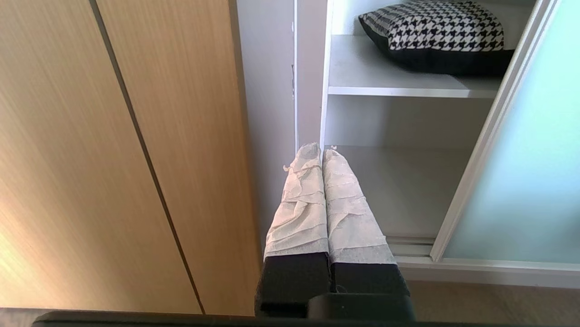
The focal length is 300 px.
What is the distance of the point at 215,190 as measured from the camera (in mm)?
465

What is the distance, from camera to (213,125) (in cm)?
39.5

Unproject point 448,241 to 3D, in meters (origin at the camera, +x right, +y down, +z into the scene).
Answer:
(0.404, 0.190, 0.762)

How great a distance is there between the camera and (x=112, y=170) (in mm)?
438

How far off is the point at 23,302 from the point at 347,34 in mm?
1142

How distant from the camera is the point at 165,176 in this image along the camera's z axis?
447 mm

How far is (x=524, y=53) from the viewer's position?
0.475 meters

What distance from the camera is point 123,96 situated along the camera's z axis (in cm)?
36.7

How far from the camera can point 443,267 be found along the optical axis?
82.5cm

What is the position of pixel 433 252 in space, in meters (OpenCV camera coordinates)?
(0.388, 0.230, 0.810)

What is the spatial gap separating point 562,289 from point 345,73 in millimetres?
874

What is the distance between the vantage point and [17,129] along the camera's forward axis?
39.7 cm

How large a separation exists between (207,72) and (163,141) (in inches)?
4.73

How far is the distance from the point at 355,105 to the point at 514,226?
0.619 metres

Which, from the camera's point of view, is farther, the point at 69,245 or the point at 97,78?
the point at 69,245

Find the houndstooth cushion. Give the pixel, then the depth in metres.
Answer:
(434,33), 0.590 metres

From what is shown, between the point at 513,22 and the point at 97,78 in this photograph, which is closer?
the point at 97,78

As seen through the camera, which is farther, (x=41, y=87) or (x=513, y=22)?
(x=513, y=22)
